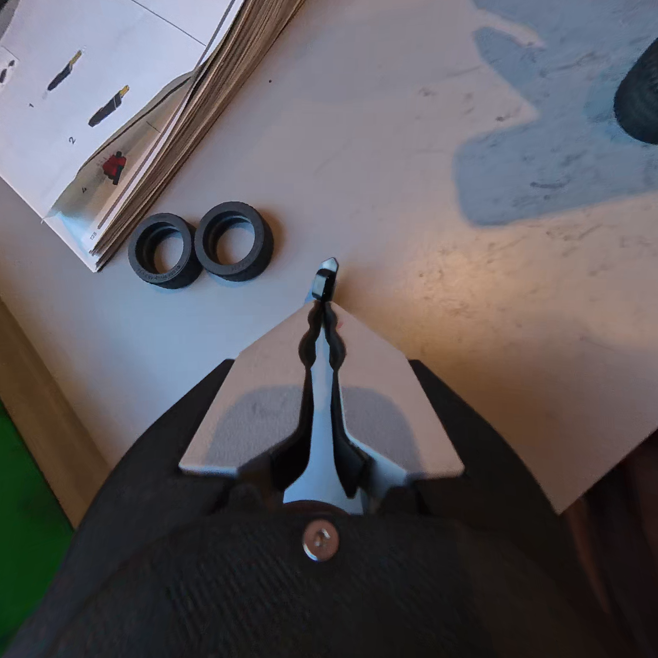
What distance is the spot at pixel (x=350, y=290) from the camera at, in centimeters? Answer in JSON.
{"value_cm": 16.2}
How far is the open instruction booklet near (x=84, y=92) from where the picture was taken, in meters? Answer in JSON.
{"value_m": 0.190}
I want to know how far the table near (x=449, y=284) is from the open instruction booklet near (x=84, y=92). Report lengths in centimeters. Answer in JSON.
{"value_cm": 25.6}
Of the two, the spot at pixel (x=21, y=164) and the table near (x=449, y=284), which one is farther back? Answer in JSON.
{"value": "spot at pixel (x=21, y=164)"}
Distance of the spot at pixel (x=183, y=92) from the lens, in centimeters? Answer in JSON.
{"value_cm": 16.9}
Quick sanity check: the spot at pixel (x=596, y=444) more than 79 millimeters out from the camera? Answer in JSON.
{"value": true}
